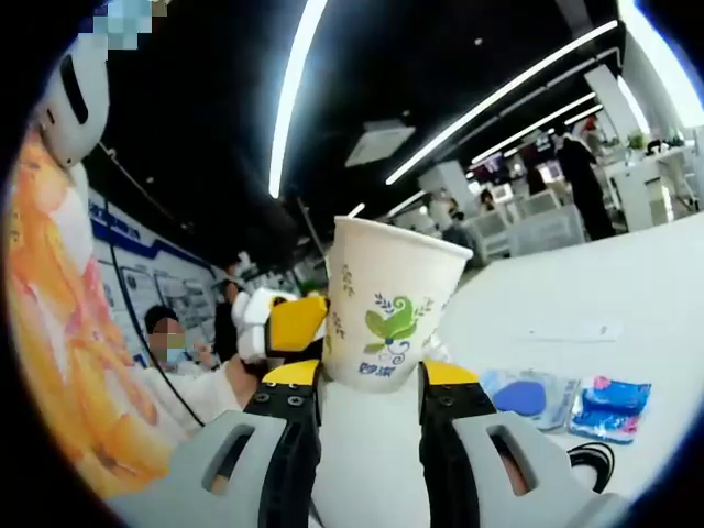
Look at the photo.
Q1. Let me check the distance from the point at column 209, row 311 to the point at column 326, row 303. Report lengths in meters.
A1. 4.65 m

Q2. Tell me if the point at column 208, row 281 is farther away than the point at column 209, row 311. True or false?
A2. True

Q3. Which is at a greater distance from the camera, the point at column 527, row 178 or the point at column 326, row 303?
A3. The point at column 527, row 178

